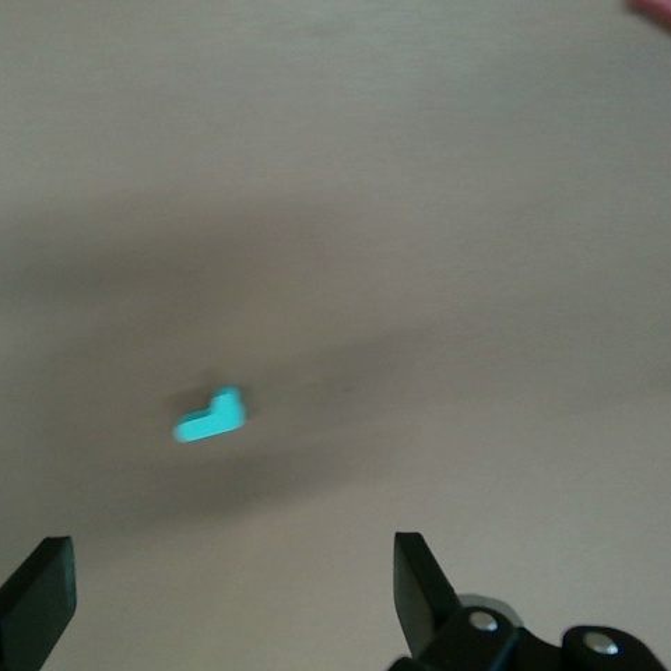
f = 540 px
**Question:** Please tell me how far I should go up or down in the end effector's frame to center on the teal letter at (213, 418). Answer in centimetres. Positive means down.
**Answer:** -2.8

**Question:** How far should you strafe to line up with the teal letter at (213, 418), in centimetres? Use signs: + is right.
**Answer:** -1.2

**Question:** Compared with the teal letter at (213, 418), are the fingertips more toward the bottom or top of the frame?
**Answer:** bottom

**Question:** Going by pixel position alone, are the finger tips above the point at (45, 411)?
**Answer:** no

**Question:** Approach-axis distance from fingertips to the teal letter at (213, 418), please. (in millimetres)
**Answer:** 50

